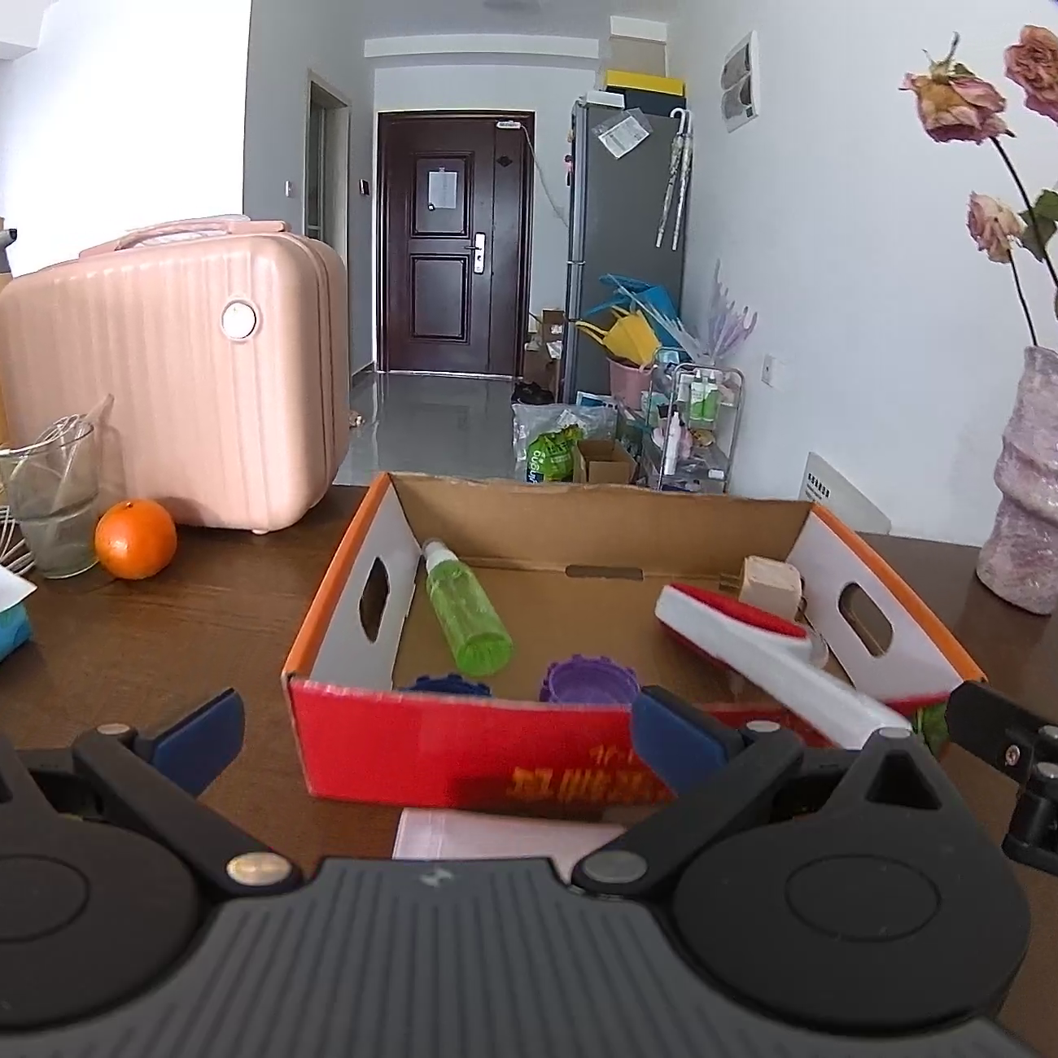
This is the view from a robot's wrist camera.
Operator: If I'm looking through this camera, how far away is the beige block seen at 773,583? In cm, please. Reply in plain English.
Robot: Estimated at 36.3 cm.
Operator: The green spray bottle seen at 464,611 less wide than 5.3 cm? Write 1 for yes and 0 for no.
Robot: 1
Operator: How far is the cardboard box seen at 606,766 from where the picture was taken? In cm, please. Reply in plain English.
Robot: I'd estimate 22.4 cm.
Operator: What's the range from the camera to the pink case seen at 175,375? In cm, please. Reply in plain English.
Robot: Around 41.1 cm.
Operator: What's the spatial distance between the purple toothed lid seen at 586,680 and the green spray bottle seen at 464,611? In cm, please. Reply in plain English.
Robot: I'd say 7.9 cm.
